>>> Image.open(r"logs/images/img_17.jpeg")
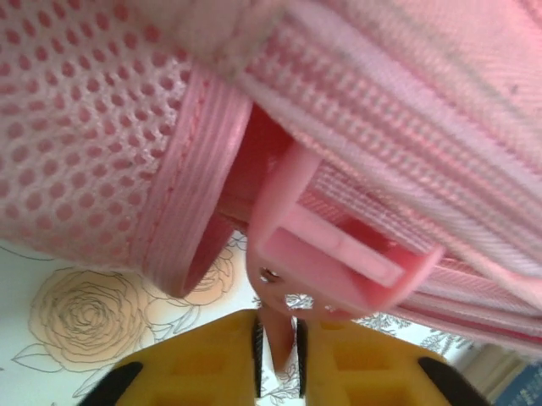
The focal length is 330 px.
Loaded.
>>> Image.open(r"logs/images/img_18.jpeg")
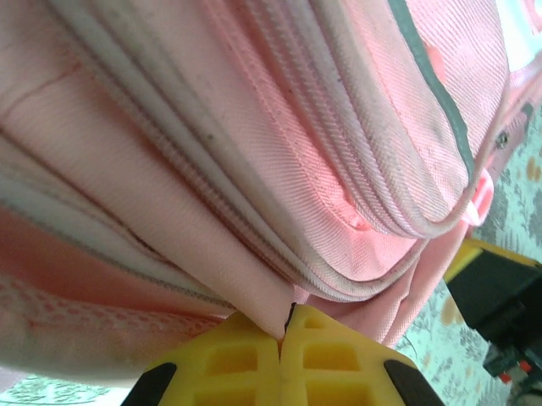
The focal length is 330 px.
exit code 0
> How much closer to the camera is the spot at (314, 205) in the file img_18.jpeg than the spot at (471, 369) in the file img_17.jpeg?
7.8 cm.
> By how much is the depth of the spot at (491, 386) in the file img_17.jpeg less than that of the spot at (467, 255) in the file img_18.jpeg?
7.7 cm.
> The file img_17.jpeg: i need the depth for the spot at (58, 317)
11.8 cm.
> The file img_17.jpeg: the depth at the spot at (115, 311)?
12.3 cm.
